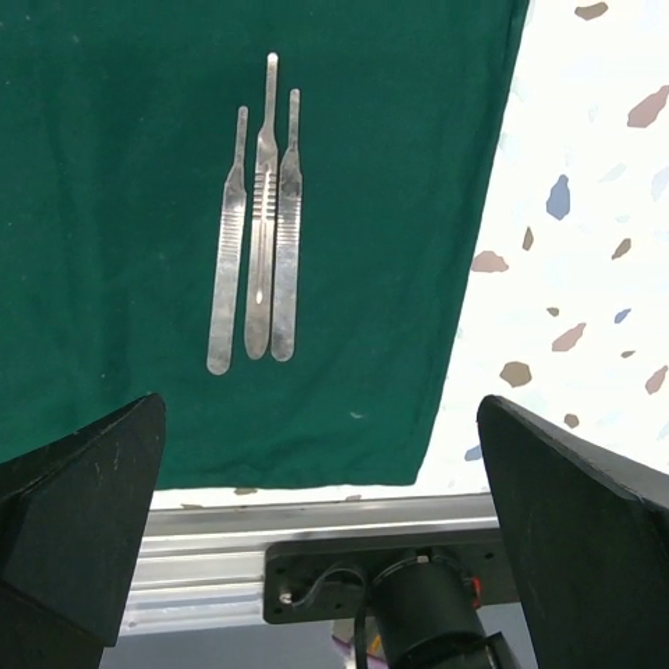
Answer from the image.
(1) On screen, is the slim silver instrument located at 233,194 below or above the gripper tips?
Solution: above
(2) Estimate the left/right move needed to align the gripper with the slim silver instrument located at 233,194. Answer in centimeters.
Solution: left 3.8 cm
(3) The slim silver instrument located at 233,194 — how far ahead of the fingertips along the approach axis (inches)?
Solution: 4.5 in
